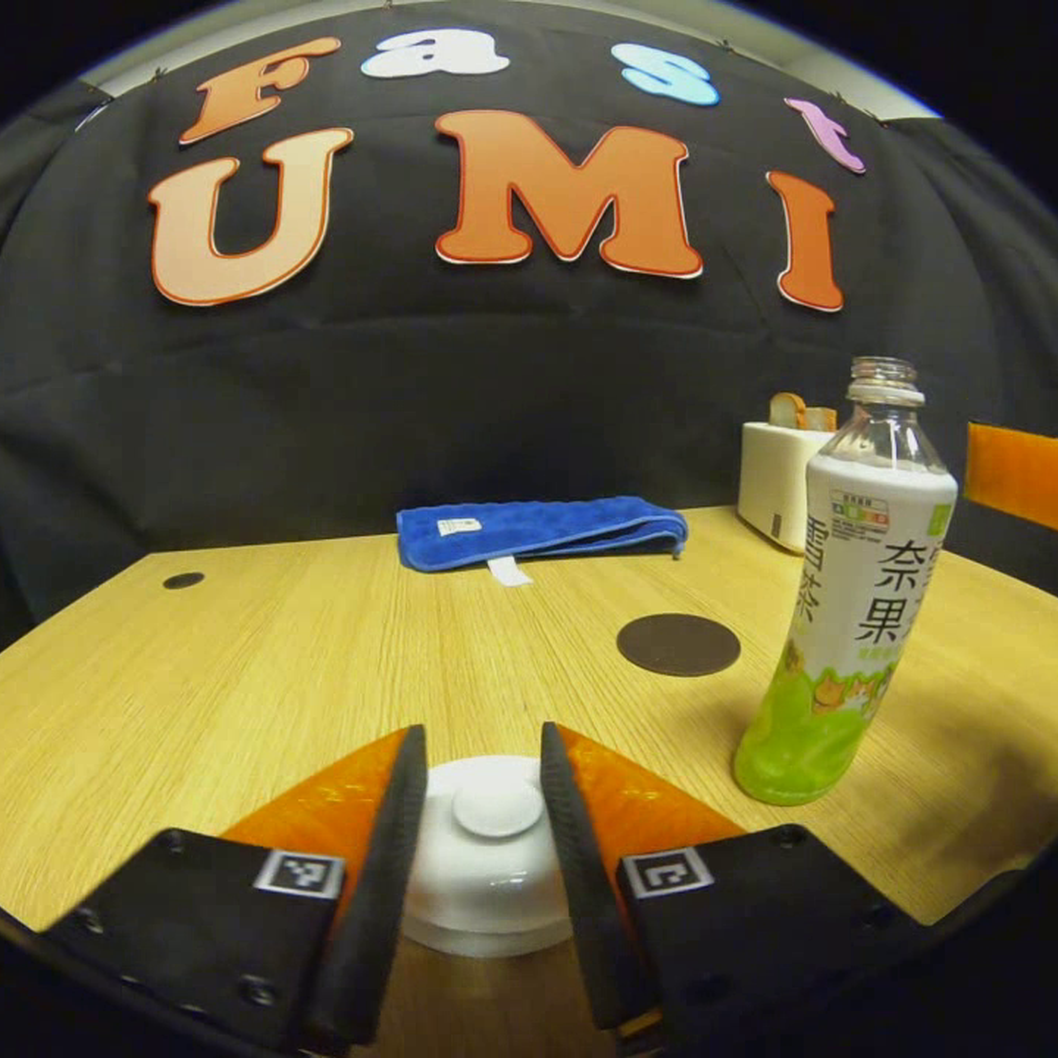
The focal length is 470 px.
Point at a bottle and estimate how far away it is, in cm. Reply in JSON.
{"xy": [836, 688], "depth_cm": 13.3}
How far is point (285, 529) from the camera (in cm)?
62.6
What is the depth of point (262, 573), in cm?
54.2
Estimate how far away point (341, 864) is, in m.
0.065
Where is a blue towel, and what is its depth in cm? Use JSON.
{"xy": [523, 531], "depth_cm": 55.5}
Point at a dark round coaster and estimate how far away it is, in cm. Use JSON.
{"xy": [673, 644], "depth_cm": 33.4}
